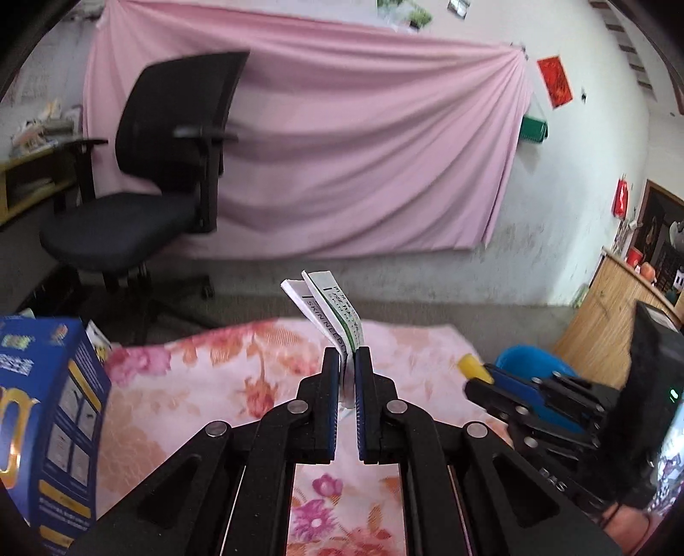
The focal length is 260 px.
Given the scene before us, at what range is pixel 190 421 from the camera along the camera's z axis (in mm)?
160

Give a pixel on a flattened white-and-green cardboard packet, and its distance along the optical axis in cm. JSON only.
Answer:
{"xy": [334, 312], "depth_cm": 12.8}

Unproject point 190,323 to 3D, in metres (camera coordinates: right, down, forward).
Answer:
(-0.509, 0.115, 0.761)

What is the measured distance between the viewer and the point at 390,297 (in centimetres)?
135.1

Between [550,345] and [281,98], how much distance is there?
79.42 inches

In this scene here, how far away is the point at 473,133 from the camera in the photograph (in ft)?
2.875

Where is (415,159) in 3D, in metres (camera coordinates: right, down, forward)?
(0.289, -0.516, 0.933)

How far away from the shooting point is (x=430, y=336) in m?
0.350

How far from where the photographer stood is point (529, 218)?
1281 mm

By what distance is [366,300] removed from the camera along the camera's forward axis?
1321mm

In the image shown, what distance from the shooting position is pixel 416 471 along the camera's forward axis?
0.048 meters

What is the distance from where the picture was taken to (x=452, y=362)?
308 mm

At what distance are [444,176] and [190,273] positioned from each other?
117.2 centimetres

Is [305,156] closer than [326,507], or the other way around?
[326,507]

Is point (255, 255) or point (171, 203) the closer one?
point (171, 203)

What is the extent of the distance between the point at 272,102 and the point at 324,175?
0.336m

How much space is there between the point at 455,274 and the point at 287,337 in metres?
1.292

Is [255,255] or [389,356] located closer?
[389,356]
